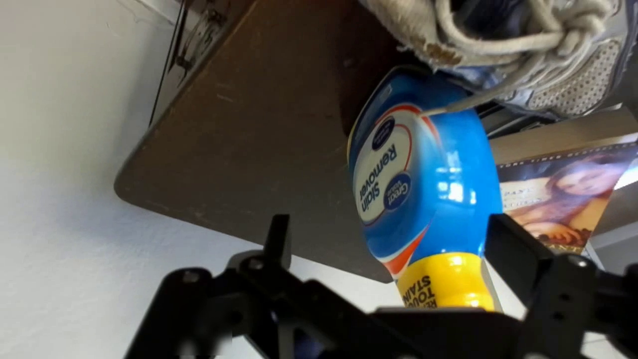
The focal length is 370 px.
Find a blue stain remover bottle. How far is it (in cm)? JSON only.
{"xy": [433, 185], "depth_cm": 21.5}
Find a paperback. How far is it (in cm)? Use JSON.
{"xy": [573, 195], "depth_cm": 35.0}
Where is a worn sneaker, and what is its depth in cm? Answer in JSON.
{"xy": [523, 55], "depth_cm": 16.4}
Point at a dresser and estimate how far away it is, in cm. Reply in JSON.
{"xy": [239, 155], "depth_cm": 35.4}
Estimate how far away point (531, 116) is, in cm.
30.1
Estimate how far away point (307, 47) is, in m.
0.266
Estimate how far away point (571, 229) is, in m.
0.398
